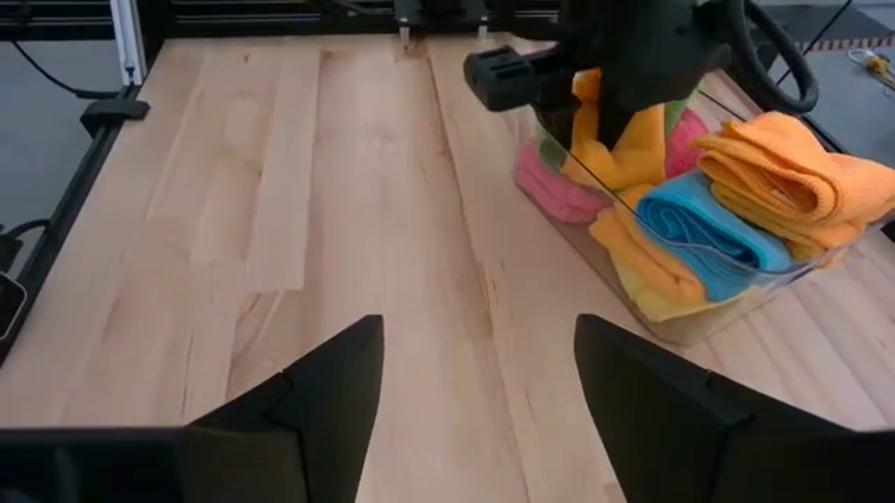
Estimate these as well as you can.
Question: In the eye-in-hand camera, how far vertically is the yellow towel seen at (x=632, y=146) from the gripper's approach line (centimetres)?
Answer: 1.5 up

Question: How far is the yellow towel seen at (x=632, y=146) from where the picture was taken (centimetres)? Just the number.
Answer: 32.4

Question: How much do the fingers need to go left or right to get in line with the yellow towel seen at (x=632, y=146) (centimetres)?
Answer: 12.3 to the right

